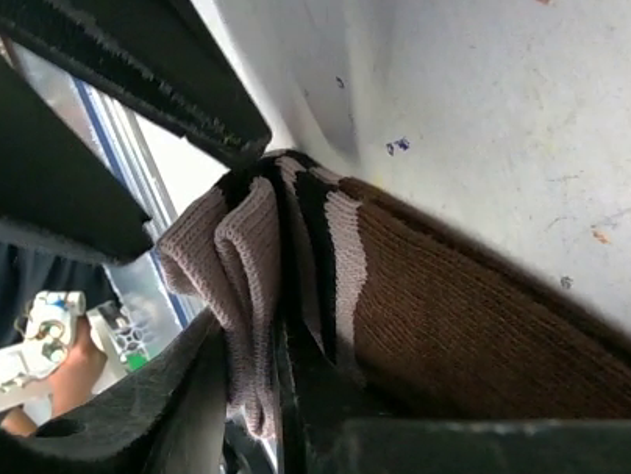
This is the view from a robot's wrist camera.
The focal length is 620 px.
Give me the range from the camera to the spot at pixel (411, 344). approximately 0.10m
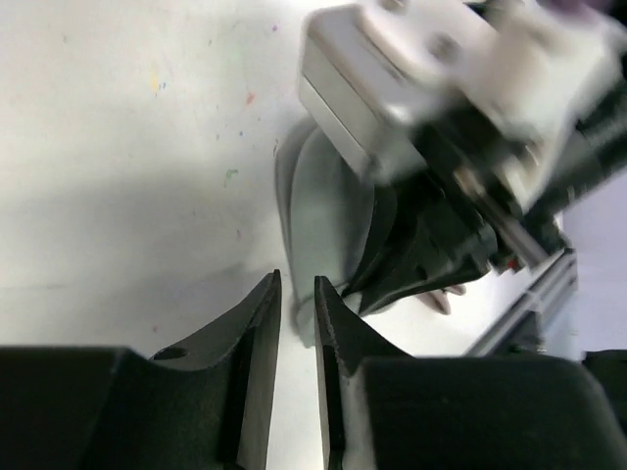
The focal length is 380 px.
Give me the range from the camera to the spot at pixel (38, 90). approximately 0.13m
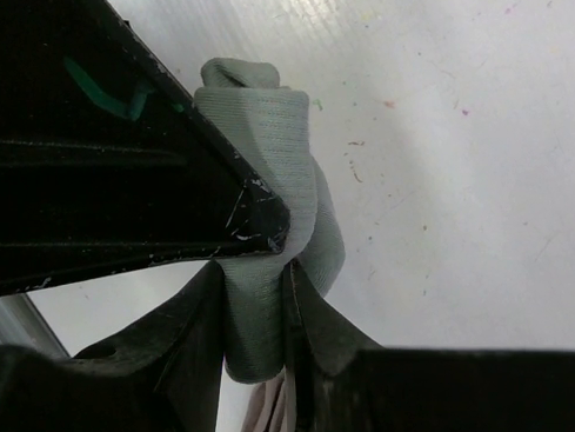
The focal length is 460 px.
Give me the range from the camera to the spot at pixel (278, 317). approximately 0.09m
